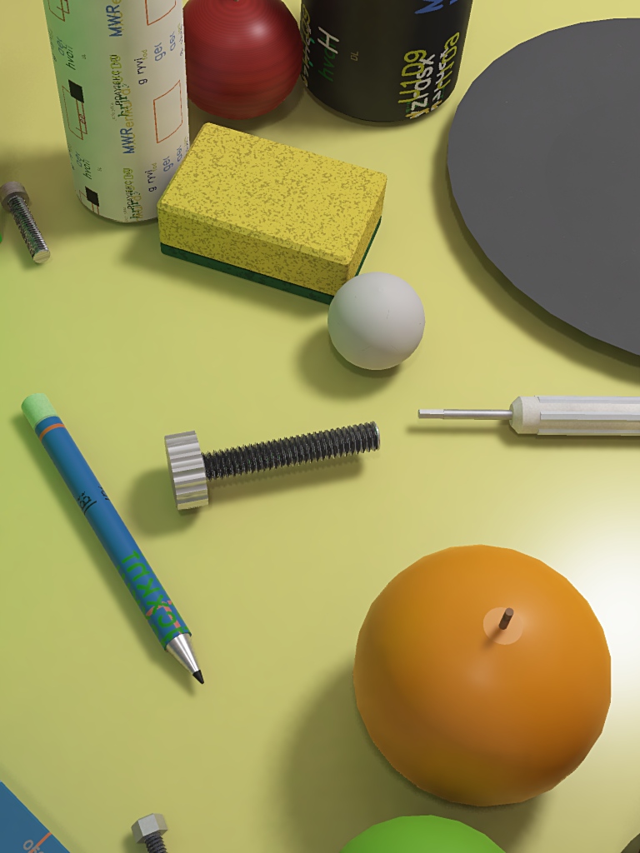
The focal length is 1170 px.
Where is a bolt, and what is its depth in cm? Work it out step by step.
Pixel: (256, 457)
Edge pixels: (169, 473), (379, 434)
Apparent size = sqrt((379 - 169)^2 + (473 - 434)^2) = 214 px
Actual size ≈ 8.3 cm
Depth = focal length * actual size / apparent size = 1170 * 8.3 / 214 = 45.4 cm
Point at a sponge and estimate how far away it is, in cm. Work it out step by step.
Pixel: (271, 212)
Edge pixels: (170, 182), (371, 243)
Apparent size = sqrt((371 - 170)^2 + (243 - 182)^2) = 210 px
Actual size ≈ 9.1 cm
Depth = focal length * actual size / apparent size = 1170 * 9.1 / 210 = 50.7 cm
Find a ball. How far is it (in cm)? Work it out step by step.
Pixel: (376, 321)
Edge pixels: (327, 321), (424, 321)
Apparent size = 424 - 327 = 97 px
Actual size ≈ 3.9 cm
Depth = focal length * actual size / apparent size = 1170 * 3.9 / 97 = 47.0 cm
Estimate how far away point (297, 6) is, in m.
0.613
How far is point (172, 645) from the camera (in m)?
0.408
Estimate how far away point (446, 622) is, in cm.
34.8
